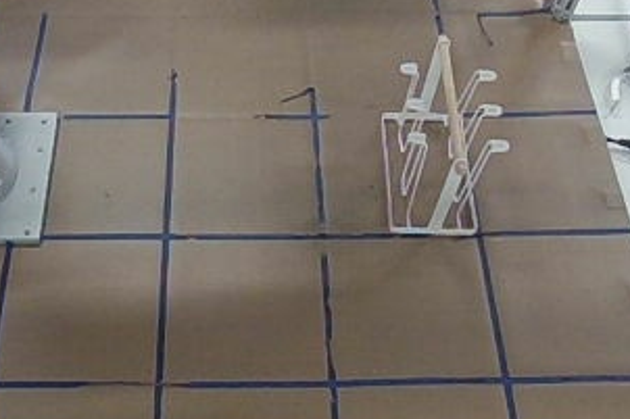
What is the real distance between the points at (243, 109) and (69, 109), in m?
0.294
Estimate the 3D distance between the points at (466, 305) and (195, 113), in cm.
54.7
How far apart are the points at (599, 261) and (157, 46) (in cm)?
82.4
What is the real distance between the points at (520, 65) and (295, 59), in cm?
39.5
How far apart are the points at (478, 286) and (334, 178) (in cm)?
28.1
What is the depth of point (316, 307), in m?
1.118
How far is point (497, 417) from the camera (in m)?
1.034
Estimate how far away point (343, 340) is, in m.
1.092
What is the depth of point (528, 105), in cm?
130.1
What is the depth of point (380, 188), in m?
1.220
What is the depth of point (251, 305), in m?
1.124
